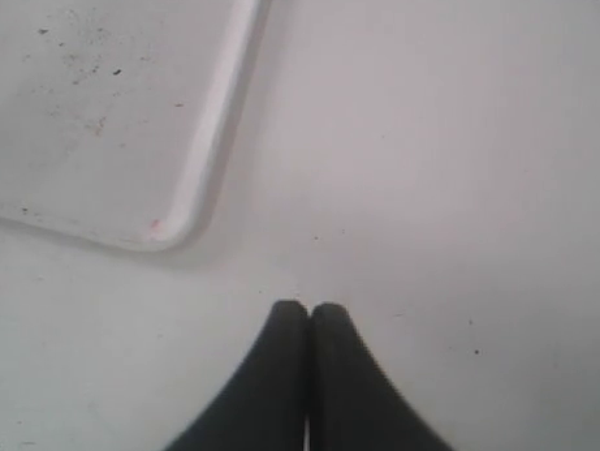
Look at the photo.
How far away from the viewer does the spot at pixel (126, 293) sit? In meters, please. About 0.391 m.
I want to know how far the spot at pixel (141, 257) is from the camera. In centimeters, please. Its depth is about 40.0 cm.
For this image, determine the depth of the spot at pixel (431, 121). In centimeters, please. About 48.6 cm.
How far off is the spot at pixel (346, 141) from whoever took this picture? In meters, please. Roughly 0.463 m.
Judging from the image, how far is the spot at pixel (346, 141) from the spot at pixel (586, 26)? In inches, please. Estimated: 10.6 in.
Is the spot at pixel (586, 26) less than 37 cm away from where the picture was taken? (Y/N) N
